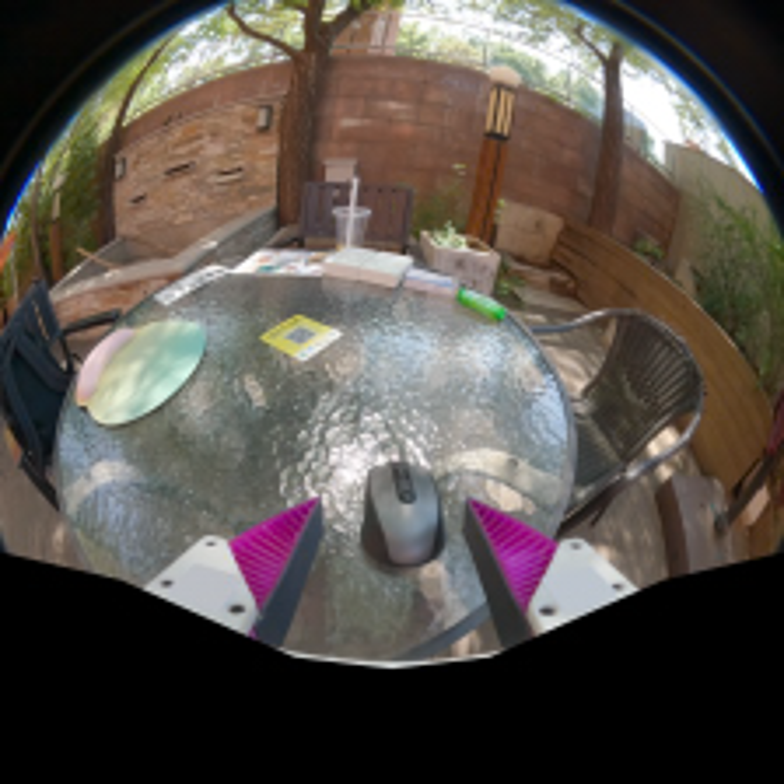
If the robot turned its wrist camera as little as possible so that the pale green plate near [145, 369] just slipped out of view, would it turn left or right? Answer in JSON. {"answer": "right"}
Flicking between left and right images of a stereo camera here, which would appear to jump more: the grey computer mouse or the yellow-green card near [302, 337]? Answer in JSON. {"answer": "the grey computer mouse"}
